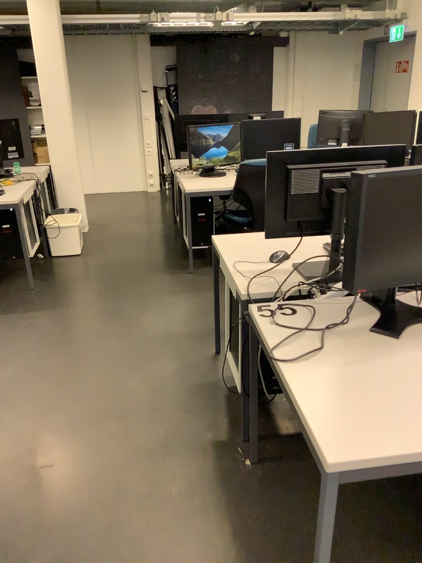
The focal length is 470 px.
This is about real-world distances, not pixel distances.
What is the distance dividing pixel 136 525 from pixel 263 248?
1310mm

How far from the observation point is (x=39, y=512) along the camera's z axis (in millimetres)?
1765

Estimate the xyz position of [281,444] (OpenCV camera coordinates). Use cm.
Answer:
(32, 76, 210)

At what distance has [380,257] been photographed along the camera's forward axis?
1.43 m

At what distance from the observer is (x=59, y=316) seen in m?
3.28

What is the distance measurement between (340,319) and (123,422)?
1208mm

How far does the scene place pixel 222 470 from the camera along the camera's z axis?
6.34ft

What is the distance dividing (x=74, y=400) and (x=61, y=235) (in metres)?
2.50

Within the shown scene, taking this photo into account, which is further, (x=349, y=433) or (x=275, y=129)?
(x=275, y=129)

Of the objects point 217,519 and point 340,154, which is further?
point 340,154

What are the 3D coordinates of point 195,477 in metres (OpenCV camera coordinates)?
(-0.06, 0.82, 1.90)

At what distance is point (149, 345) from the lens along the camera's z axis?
2.91 m

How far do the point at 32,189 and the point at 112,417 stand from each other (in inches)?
104

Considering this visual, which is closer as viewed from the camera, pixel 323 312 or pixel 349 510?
pixel 323 312

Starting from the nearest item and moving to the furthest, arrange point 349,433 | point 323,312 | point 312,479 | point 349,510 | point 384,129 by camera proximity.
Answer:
point 349,433, point 323,312, point 349,510, point 312,479, point 384,129

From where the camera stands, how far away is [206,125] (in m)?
4.11

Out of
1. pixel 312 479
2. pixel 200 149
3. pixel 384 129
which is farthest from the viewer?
pixel 384 129

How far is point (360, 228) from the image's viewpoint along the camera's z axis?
1.39 meters

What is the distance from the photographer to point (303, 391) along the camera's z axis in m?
1.23

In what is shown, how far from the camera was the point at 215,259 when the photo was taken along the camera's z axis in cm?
268

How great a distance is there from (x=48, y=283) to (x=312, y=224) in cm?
262

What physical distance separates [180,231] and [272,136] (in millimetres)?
1245

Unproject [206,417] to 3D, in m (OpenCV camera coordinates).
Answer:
(-0.02, 0.69, 2.25)
